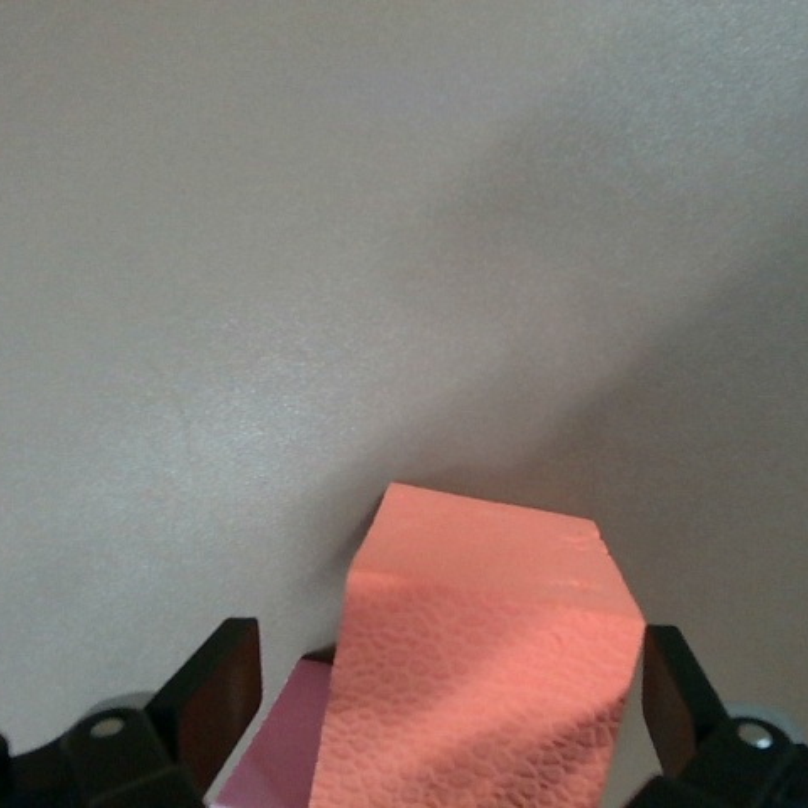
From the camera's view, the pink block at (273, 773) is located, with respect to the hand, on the left.
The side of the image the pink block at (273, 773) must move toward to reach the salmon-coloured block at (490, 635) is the right.
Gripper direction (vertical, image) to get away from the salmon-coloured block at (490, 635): down.
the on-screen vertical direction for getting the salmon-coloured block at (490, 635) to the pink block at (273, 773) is down
